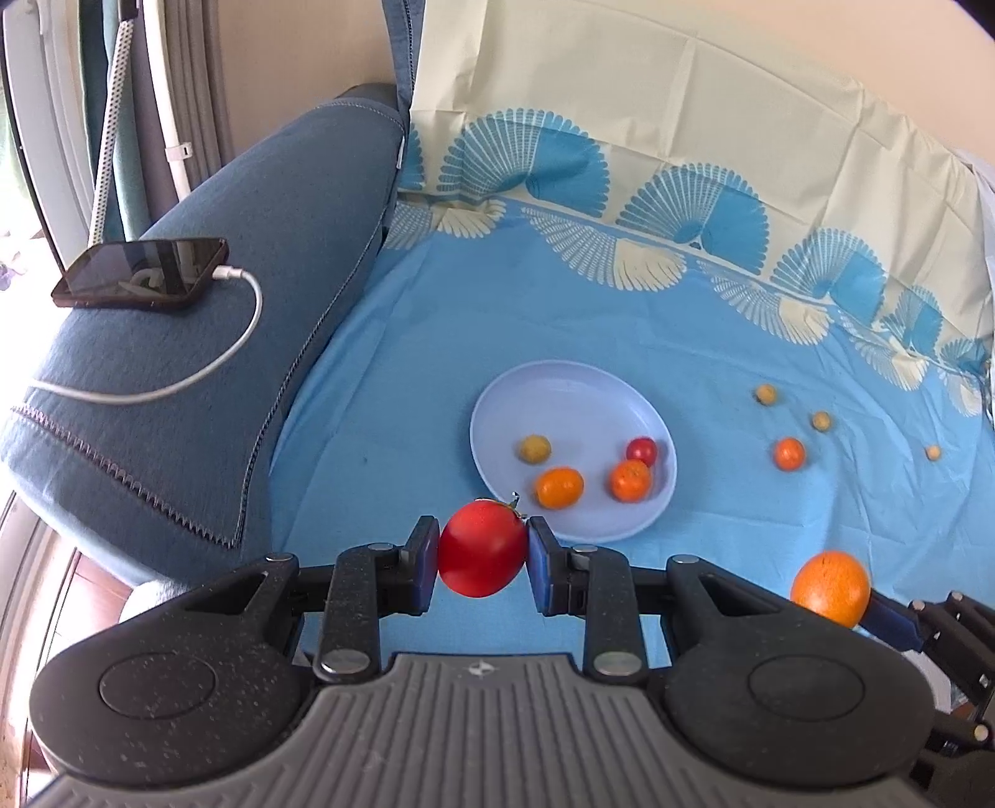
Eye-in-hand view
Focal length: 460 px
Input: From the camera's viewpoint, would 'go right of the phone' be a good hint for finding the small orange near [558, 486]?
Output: Yes
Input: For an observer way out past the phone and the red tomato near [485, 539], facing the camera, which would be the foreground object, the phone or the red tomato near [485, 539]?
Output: The phone
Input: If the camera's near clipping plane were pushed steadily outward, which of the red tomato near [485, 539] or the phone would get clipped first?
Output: The red tomato
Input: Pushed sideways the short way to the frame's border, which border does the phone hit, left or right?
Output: Left
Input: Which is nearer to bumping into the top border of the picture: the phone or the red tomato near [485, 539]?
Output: The phone
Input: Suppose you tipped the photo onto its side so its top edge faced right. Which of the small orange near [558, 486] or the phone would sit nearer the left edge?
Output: The small orange
